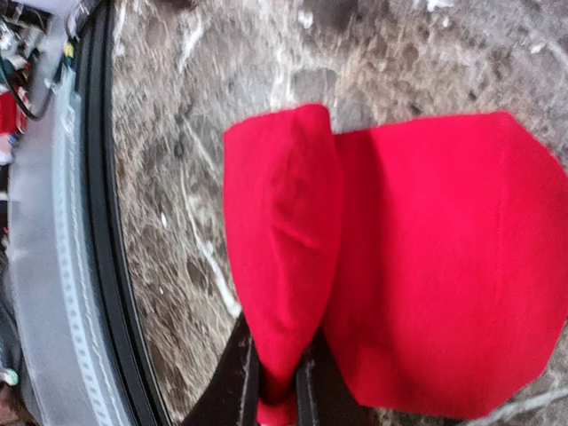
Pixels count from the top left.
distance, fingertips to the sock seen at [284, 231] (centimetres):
3.3
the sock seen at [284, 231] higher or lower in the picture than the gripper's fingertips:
higher
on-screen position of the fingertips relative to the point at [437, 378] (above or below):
above
